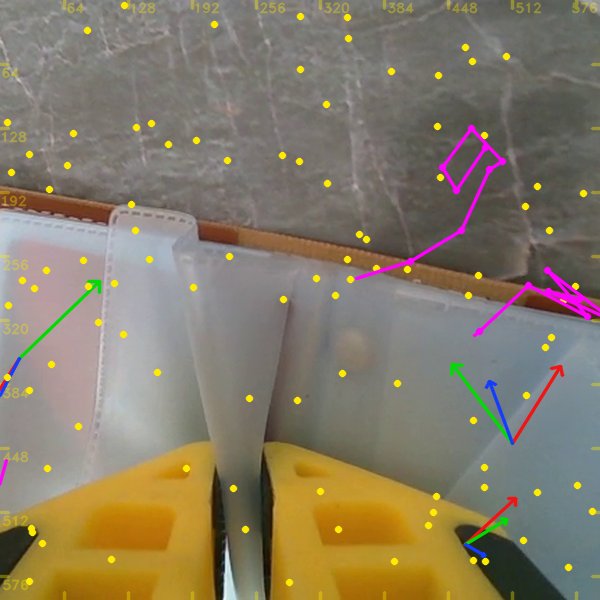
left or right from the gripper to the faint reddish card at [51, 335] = left
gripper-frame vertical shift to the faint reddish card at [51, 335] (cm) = up by 1.4
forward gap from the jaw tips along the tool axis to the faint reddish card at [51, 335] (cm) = 2.0
